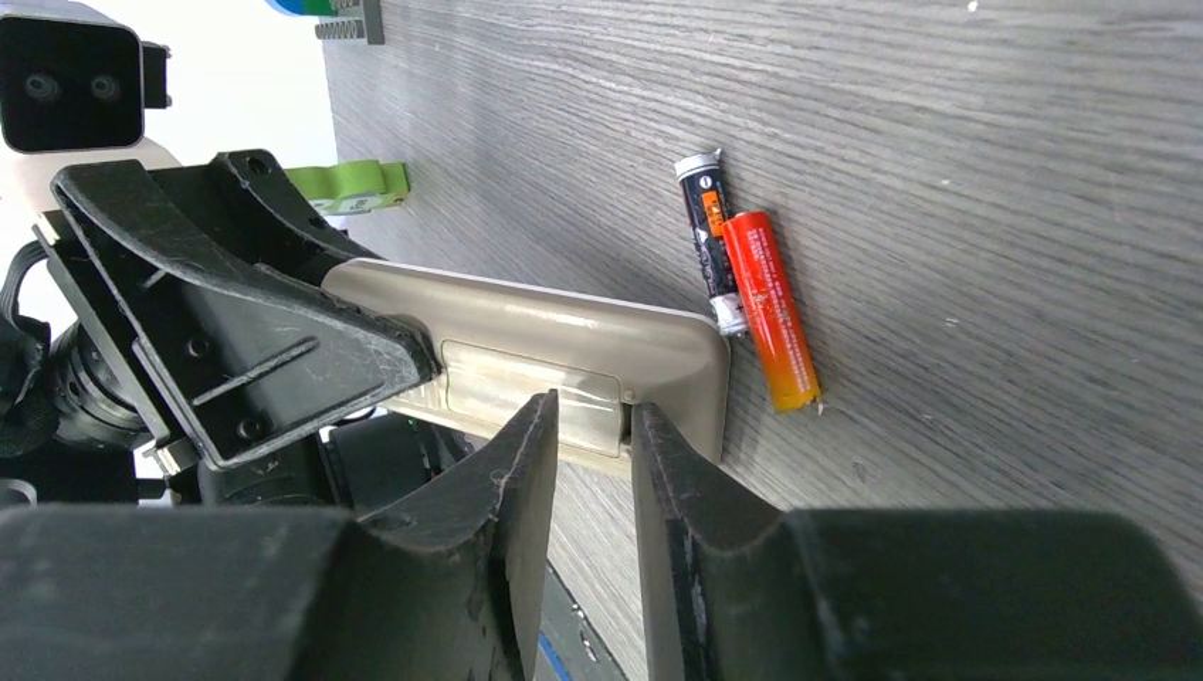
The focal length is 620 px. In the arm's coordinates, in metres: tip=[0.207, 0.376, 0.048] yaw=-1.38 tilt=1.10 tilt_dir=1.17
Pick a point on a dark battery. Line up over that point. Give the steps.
Dark battery: at (700, 173)
Where the gripper would land: (606, 408)
Gap right in the image ≈ 0.005 m
Gap up in the image ≈ 0.055 m
Image right, in the arm's axes = (cos(yaw), sin(yaw)) = (cos(-1.38), sin(-1.38)) = (0.190, -0.982)
Image up, in the arm's axes = (-sin(yaw), cos(yaw)) = (0.982, 0.190)
Move = gap right × image right + gap up × image up = 0.005 × (0.190, -0.982) + 0.055 × (0.982, 0.190) = (0.055, 0.006) m
New position = tip + move = (0.207, 0.376) + (0.055, 0.006) = (0.262, 0.382) m
Length of the move = √(0.055² + 0.006²) = 0.055 m
Already lined up (within 0.02 m)? 0.055 ≥ 0.02, so no
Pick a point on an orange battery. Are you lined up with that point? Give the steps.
Orange battery: at (758, 266)
Where the gripper would land: (606, 408)
Gap right in the image ≈ 0.025 m
Gap up in the image ≈ 0.038 m
Image right, in the arm's axes = (cos(yaw), sin(yaw)) = (cos(-1.38), sin(-1.38)) = (0.190, -0.982)
Image up, in the arm's axes = (-sin(yaw), cos(yaw)) = (0.982, 0.190)
Move = gap right × image right + gap up × image up = 0.025 × (0.190, -0.982) + 0.038 × (0.982, 0.190) = (0.042, -0.017) m
New position = tip + move = (0.207, 0.376) + (0.042, -0.017) = (0.249, 0.359) m
Length of the move = √(0.042² + (-0.017)²) = 0.045 m
Lined up (within 0.02 m)? 0.045 ≥ 0.02, so no
